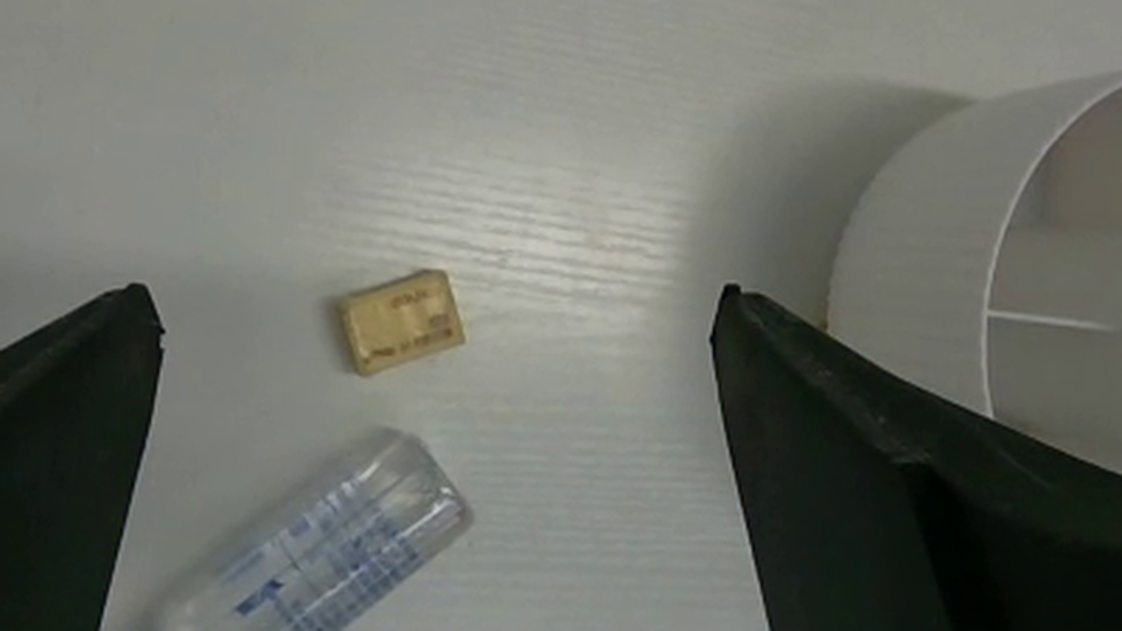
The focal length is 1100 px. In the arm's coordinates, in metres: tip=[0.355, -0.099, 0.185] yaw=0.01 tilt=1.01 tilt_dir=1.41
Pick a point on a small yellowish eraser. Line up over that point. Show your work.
Small yellowish eraser: at (399, 321)
Going straight down, the gripper lands at: (305, 315)
Offset right in the picture ≈ 0.026 m
Offset up in the picture ≈ -0.002 m
Picture right, in the arm's axes = (cos(yaw), sin(yaw)) = (cos(0.01), sin(0.01)) = (1.000, 0.010)
Picture up, in the arm's axes = (-sin(yaw), cos(yaw)) = (-0.010, 1.000)
Move = offset right × picture right + offset up × picture up = 0.026 × (1.000, 0.010) + (-0.002) × (-0.010, 1.000) = (0.026, -0.002) m
Goal = tip + move = (0.355, -0.099) + (0.026, -0.002) = (0.381, -0.101) m
Distance to move = √(0.026² + (-0.002)²) = 0.026 m
Lined up before moving (within 0.02 m)? 0.026 ≥ 0.02, so no
